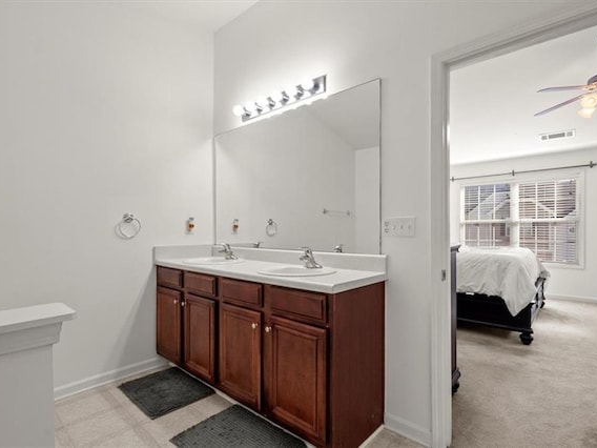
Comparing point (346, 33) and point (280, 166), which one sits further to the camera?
point (280, 166)

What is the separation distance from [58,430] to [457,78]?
387 centimetres

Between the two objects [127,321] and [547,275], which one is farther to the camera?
[547,275]

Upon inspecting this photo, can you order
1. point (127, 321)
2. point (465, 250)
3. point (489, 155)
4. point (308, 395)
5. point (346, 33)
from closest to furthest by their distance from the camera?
point (308, 395) < point (346, 33) < point (127, 321) < point (465, 250) < point (489, 155)

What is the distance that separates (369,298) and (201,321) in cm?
116

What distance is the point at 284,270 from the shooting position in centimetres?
213

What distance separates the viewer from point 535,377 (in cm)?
254

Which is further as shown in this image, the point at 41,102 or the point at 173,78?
the point at 173,78

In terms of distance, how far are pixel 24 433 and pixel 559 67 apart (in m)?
3.94

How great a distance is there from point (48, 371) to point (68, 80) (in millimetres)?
2264

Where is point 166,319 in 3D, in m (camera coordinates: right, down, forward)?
(-1.01, 0.73, 2.66)

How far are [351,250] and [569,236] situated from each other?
5.33 m

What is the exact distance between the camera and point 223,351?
2.12m

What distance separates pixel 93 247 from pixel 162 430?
1.32m

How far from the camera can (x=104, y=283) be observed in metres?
2.52

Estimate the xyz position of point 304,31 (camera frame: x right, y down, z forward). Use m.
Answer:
(0.04, -1.33, 2.37)

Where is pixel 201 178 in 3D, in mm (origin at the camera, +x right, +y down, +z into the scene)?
(-846, -399, 3026)

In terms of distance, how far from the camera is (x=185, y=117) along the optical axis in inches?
116

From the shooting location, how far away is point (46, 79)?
7.48ft

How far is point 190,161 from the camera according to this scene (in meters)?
2.97

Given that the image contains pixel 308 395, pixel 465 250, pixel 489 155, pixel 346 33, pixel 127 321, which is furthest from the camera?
pixel 489 155

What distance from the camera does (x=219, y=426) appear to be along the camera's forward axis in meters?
1.91

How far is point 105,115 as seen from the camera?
252 centimetres
